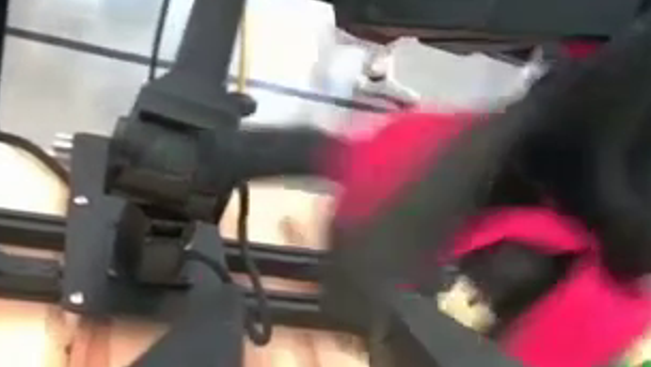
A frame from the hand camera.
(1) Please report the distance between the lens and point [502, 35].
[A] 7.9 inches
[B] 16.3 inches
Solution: A
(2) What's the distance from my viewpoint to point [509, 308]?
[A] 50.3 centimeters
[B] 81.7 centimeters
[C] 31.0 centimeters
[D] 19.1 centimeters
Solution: D
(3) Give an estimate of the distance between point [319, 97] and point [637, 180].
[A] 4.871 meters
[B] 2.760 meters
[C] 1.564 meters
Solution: B
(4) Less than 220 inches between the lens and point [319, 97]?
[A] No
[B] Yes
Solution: B
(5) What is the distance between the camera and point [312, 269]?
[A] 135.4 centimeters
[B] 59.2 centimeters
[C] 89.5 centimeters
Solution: B
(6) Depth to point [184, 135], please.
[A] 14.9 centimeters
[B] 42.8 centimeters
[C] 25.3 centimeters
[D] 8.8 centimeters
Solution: B
